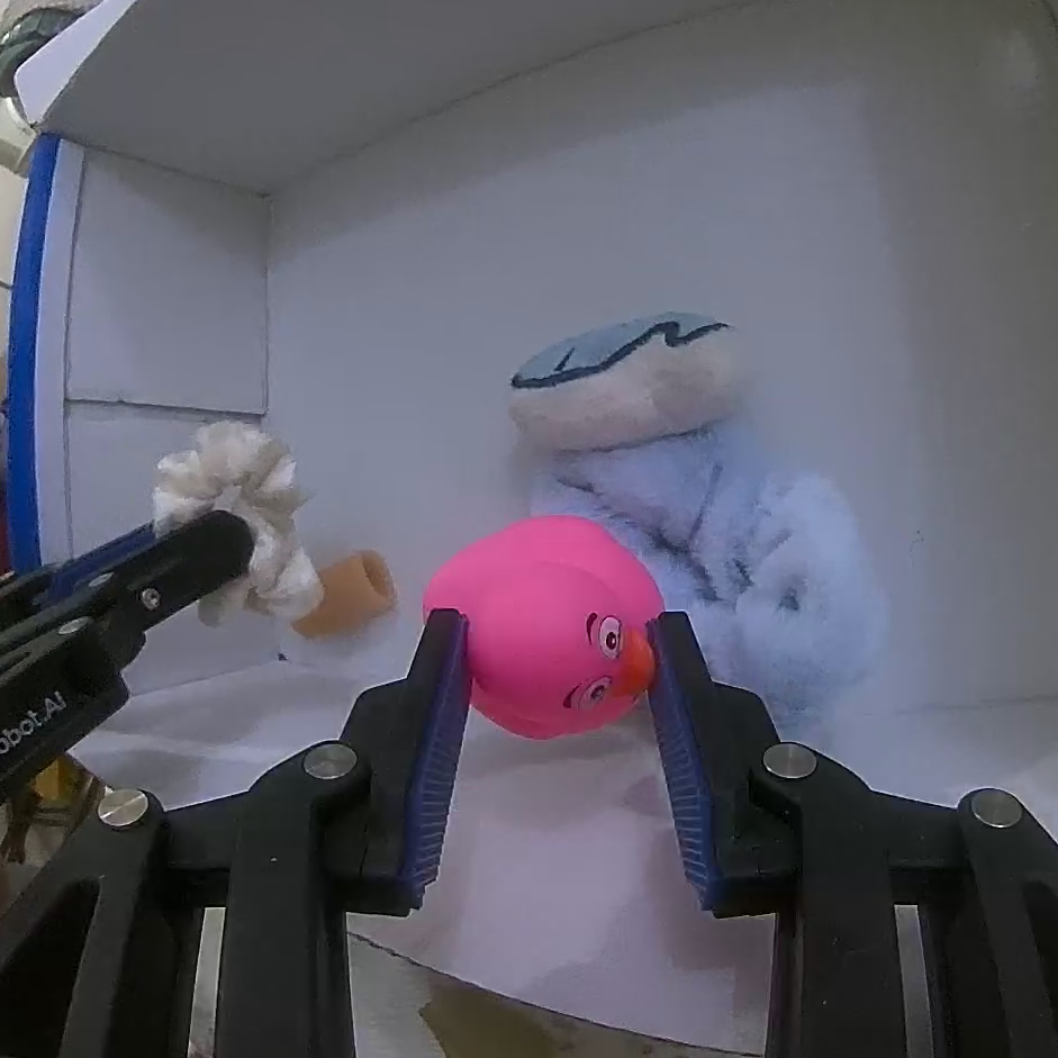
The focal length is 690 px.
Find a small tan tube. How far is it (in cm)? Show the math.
Pixel: (341, 596)
Opposite edges: (325, 566), (357, 633)
Size in the image = sqrt((357 - 325)^2 + (633 - 566)^2) = 74 px
Actual size ≈ 2.8 cm
Distance = focal length * actual size / size in the image = 690 * 2.8 / 74 = 26.1 cm
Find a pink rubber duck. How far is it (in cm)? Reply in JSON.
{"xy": [551, 635], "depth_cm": 11.2}
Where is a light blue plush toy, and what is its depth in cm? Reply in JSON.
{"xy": [679, 489], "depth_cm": 16.1}
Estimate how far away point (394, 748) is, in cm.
8.3
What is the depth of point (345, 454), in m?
0.26
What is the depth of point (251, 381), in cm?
28.2
